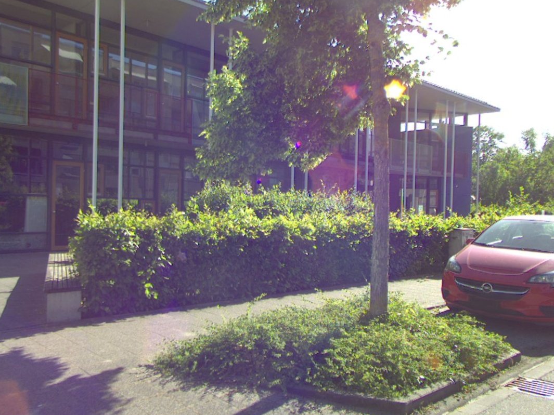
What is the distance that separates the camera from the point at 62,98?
12741 millimetres

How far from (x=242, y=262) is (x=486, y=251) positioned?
3.52m

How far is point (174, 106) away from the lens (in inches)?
602

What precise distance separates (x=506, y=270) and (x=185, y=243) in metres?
4.62

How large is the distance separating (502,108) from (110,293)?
1119 inches

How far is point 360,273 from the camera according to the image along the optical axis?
1042cm

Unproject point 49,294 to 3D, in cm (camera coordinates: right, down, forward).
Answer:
(-266, 98, 575)

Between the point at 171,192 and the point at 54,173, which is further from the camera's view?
the point at 171,192

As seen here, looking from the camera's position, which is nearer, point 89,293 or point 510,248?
point 89,293

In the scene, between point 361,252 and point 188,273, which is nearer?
point 188,273

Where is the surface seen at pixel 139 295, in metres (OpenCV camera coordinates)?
(-1.83, 1.12, 6.65)

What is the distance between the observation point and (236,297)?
801cm

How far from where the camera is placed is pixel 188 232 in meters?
7.29

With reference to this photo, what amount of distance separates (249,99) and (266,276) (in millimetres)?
3153

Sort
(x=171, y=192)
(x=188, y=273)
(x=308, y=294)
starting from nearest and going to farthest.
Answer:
1. (x=188, y=273)
2. (x=308, y=294)
3. (x=171, y=192)

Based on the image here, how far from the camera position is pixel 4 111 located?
11802 mm

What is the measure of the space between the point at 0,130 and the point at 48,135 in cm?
133

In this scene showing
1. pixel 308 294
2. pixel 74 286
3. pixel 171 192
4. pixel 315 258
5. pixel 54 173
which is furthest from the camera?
pixel 171 192

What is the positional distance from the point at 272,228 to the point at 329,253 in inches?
63.9

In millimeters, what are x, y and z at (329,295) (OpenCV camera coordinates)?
(813, 1364, 8437)

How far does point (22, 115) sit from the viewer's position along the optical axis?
12011mm

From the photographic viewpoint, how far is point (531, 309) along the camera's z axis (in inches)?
273

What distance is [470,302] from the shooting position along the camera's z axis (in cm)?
738
